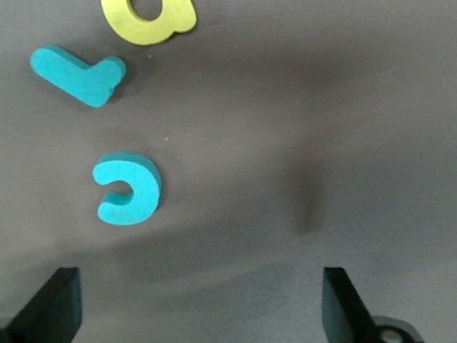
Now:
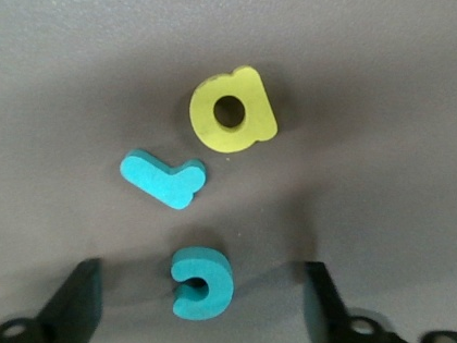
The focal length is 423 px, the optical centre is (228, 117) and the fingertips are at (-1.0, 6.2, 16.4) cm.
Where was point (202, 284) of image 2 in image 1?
[128, 189]
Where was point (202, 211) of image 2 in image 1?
[126, 113]
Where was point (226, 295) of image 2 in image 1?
[152, 199]
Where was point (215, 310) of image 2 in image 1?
[141, 214]
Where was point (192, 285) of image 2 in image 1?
[120, 192]
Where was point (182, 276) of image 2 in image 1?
[105, 179]
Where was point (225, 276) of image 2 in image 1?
[150, 179]
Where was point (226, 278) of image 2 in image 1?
[151, 181]
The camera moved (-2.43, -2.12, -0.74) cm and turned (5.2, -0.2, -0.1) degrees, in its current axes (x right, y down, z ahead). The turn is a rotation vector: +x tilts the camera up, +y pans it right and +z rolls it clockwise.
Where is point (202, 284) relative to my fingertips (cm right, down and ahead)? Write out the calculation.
Match in image 1: (128, 189)
Lens distortion: small
Corrected for the turn = (128, 189) rotated by (-5.2, 0.2, 0.1) degrees = (127, 229)
Disparity in x = 127 − 202 = -75 px
Pixels from centre = 127 − 228 = -101 px
Depth = (focal length × move right − pixels from centre × move ahead) ÷ disparity = (423 × (-2.43) − (-101) × (-0.74)) ÷ (-75) = (-1027.89 − 74.74) ÷ (-75) = -1102.63 ÷ (-75) = 14.7 cm
Right of the camera = (x − centre x) × depth ÷ focal length = (202 − 228) × 14.7 ÷ 423 = -0.9 cm
Down from the camera = (y − centre y) × depth ÷ focal length = (284 − 117) × 14.7 ÷ 423 = 5.8 cm
Offset = (right, down, depth) − fingertips = (-0.9, 5.8, 14.7) − (-1.0, 6.2, 16.4) = (0.1, -0.4, -1.7) cm
Is that point where the fingertips would close? yes
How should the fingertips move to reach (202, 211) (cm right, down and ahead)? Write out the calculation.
Match in image 1: (126, 113)
Lens distortion: small
Corrected for the turn = (126, 113) rotated by (-5.2, 0.2, 0.1) degrees = (127, 151)
Disparity in x = 127 − 202 = -75 px
Pixels from centre = 127 − 228 = -101 px
Depth = (focal length × move right − pixels from centre × move ahead) ÷ disparity = (423 × (-2.43) − (-101) × (-0.74)) ÷ (-75) = (-1027.89 − 74.74) ÷ (-75) = -1102.63 ÷ (-75) = 14.7 cm
Right of the camera = (x − centre x) × depth ÷ focal length = (202 − 228) × 14.7 ÷ 423 = -0.9 cm
Down from the camera = (y − centre y) × depth ÷ focal length = (211 − 117) × 14.7 ÷ 423 = 3.3 cm
Offset = (right, down, depth) − fingertips = (-0.9, 3.3, 14.7) − (-1.0, 6.2, 16.4) = (0.1, -2.9, -1.7) cm
Is that point where the fingertips would close? no
